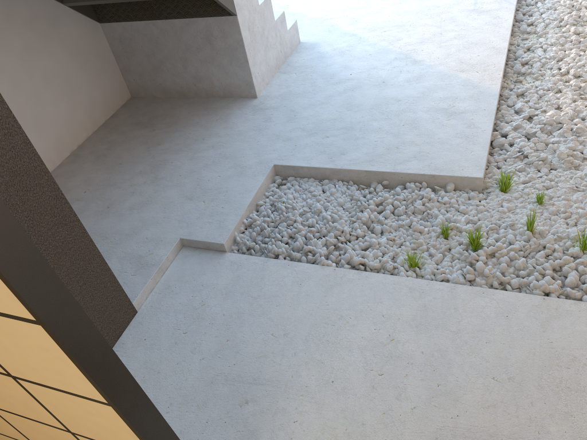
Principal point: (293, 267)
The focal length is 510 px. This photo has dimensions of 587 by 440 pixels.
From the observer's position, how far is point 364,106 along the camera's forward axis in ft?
10.9

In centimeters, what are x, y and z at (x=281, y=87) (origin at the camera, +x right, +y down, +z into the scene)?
(-9, -133, 374)

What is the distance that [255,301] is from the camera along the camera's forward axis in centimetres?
239

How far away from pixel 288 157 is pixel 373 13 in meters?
2.18

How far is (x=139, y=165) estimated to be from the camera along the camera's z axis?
333 centimetres

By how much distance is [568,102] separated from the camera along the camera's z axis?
10.1 ft

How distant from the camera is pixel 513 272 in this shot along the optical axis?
7.45ft

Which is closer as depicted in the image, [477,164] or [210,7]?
[477,164]

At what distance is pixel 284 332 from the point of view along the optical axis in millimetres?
2228

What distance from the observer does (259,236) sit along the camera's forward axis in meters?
2.75

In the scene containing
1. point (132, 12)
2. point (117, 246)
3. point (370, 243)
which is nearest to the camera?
point (370, 243)

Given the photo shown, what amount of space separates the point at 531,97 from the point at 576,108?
296 mm

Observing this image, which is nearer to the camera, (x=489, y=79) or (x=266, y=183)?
(x=266, y=183)

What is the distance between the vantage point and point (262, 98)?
12.1 ft

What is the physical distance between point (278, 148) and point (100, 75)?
1.63 metres

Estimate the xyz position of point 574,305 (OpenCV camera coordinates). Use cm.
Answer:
(114, 15, 206)

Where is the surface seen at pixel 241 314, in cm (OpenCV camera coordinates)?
(-24, 22, 235)

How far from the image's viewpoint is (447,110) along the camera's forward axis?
3126 millimetres

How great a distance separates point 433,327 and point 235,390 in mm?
853

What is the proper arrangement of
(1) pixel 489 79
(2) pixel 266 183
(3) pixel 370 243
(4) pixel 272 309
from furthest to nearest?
(1) pixel 489 79
(2) pixel 266 183
(3) pixel 370 243
(4) pixel 272 309

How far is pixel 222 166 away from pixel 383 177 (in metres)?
1.00

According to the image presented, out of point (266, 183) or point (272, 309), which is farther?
point (266, 183)

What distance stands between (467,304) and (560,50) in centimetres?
249
